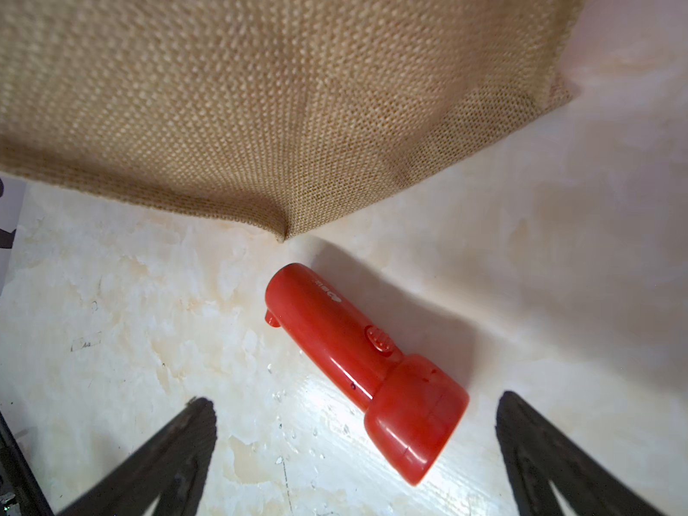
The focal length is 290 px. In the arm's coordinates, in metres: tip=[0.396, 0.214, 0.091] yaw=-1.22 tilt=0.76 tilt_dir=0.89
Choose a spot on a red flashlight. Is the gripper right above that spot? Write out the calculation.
Red flashlight: at (413, 402)
Spot straight below the gripper: (395, 383)
Offset right in the image ≈ 0.009 m
Offset up in the image ≈ -0.005 m
Image right, in the arm's axes = (cos(yaw), sin(yaw)) = (cos(-1.22), sin(-1.22)) = (0.344, -0.939)
Image up, in the arm's axes = (-sin(yaw), cos(yaw)) = (0.939, 0.344)
Move = offset right × image right + offset up × image up = 0.009 × (0.344, -0.939) + (-0.005) × (0.939, 0.344) = (-0.002, -0.010) m
New position = tip + move = (0.396, 0.214) + (-0.002, -0.010) = (0.394, 0.204) m
Distance to move = √((-0.002)² + (-0.010)²) = 0.010 m
Lined up (within 0.02 m)? 0.010 < 0.02, so yes
